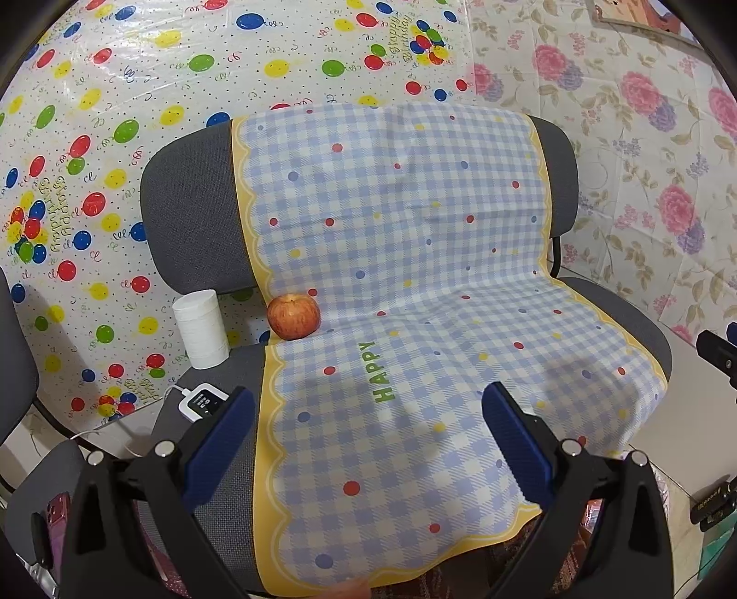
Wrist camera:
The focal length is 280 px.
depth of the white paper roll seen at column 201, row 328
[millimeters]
359
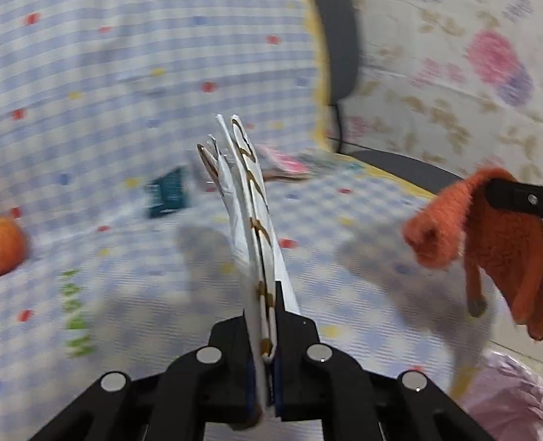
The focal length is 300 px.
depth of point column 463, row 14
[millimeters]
397
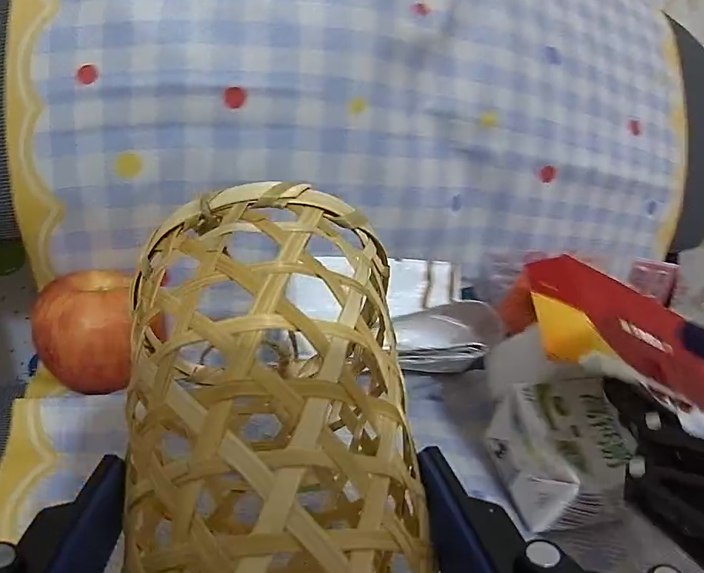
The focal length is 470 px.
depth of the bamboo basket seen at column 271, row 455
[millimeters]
83
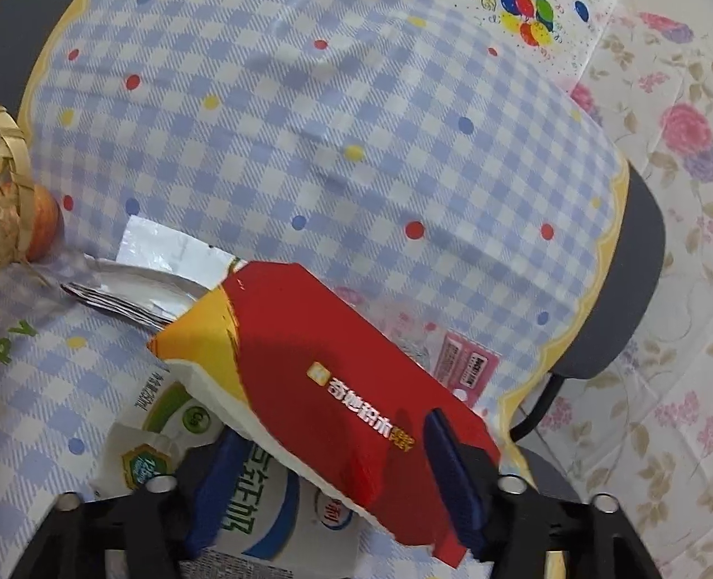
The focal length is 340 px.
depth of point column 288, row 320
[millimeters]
133
